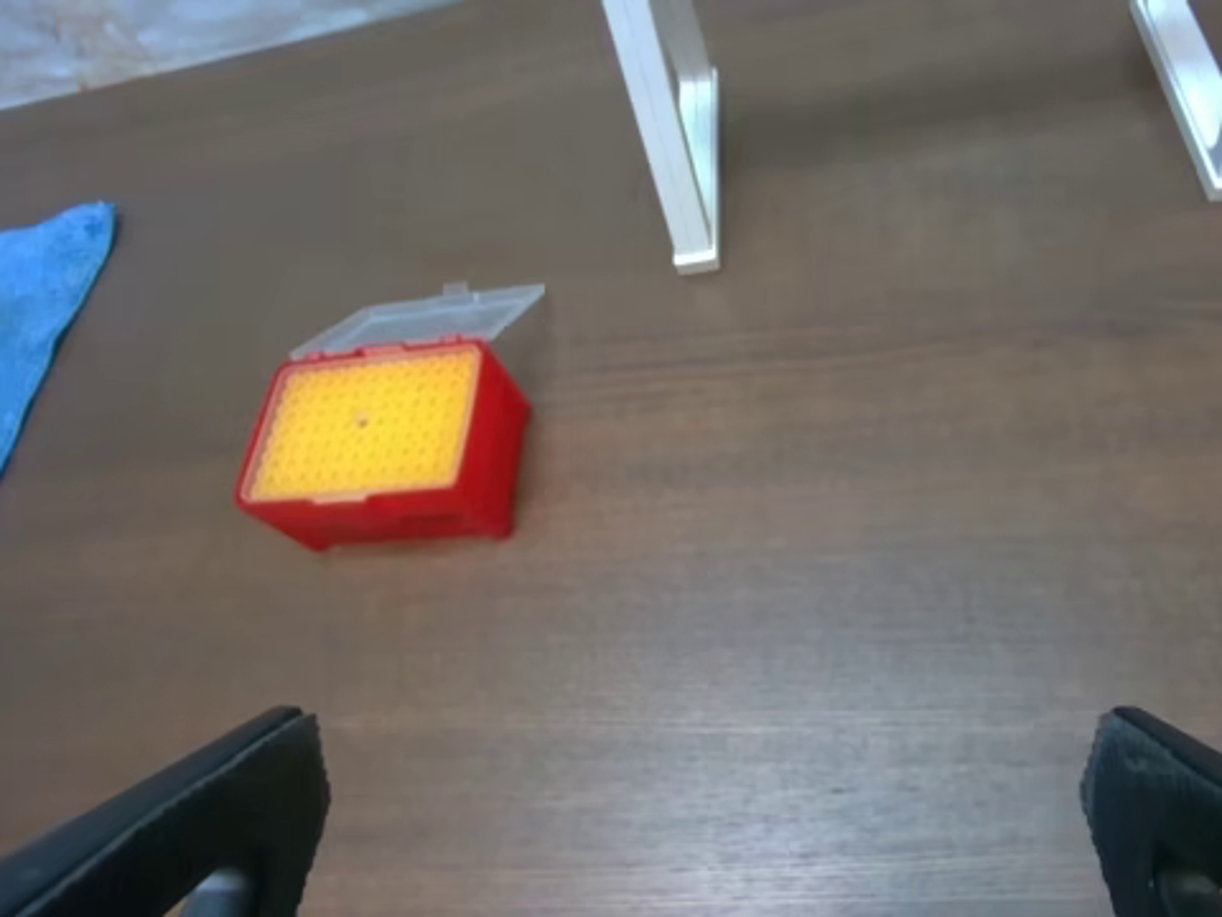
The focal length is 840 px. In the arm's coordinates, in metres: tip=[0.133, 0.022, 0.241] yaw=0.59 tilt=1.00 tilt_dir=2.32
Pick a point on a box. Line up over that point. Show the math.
Box: pixel (383, 444)
Spot straight below the gripper: (864, 850)
Offset right in the image ≈ -0.213 m
Offset up in the image ≈ 0.171 m
Image right, in the arm's axes = (cos(yaw), sin(yaw)) = (cos(0.59), sin(0.59)) = (0.831, 0.556)
Image up, in the arm's axes = (-sin(yaw), cos(yaw)) = (-0.556, 0.831)
Move = offset right × image right + offset up × image up = -0.213 × (0.831, 0.556) + 0.171 × (-0.556, 0.831) = (-0.272, 0.024) m
New position = tip + move = (0.133, 0.022) + (-0.272, 0.024) = (-0.139, 0.046) m
Length of the move = √((-0.272)² + 0.024²) = 0.273 m
Lined up before moving (within 0.02 m)? 0.273 ≥ 0.02, so no
